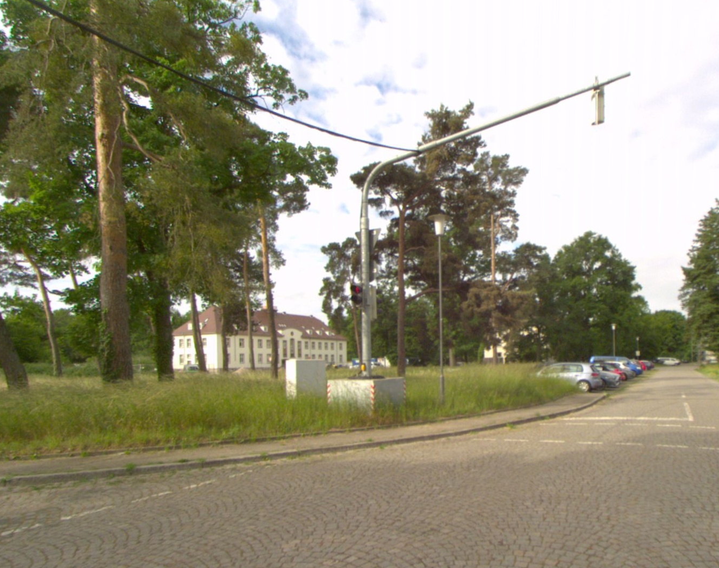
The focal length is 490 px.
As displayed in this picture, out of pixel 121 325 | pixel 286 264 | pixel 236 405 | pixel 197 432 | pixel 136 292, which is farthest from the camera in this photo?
pixel 286 264

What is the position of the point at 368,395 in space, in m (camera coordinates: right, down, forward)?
(0.26, 2.57, 11.21)

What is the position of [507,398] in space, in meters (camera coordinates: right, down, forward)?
(4.82, 3.64, 14.85)

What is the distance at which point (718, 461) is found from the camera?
6.85m

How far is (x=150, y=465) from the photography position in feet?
29.1

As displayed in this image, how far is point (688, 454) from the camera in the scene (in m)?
7.46

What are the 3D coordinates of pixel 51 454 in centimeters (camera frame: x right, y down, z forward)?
(-515, 299, 916)

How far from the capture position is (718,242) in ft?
227

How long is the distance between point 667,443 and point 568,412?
597 centimetres

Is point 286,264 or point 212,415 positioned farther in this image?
point 286,264

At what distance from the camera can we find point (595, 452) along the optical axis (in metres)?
8.16

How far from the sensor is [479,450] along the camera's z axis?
9.29m

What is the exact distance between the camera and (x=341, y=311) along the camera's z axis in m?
79.5

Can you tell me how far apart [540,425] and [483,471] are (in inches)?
230

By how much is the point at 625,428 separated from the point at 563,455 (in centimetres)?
413

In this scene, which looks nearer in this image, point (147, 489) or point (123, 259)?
point (147, 489)

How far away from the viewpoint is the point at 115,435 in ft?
32.4

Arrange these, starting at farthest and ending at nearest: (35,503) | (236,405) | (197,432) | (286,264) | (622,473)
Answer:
(286,264)
(236,405)
(197,432)
(35,503)
(622,473)

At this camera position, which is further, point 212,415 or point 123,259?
point 123,259

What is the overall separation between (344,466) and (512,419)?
7.01 meters

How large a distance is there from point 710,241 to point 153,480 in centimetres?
8445

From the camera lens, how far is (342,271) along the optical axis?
267 feet

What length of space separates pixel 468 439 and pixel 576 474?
3910 mm
